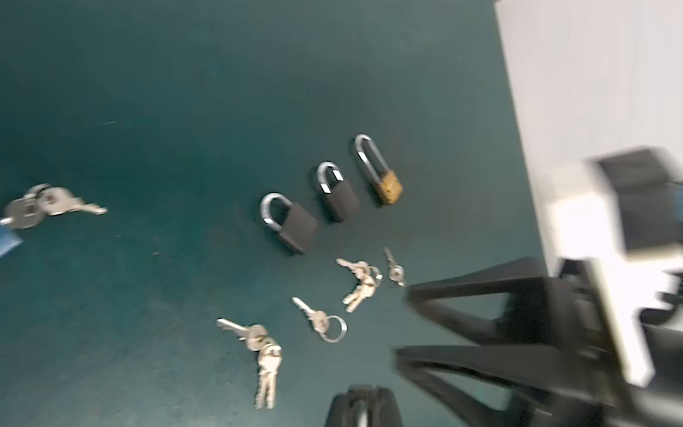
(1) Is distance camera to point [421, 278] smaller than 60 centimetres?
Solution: Yes
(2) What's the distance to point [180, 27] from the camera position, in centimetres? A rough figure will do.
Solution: 29
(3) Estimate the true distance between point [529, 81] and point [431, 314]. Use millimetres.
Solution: 702
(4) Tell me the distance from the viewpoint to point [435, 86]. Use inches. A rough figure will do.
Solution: 21
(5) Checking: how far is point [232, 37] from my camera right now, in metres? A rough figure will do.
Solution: 0.32
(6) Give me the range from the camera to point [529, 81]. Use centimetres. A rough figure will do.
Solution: 79
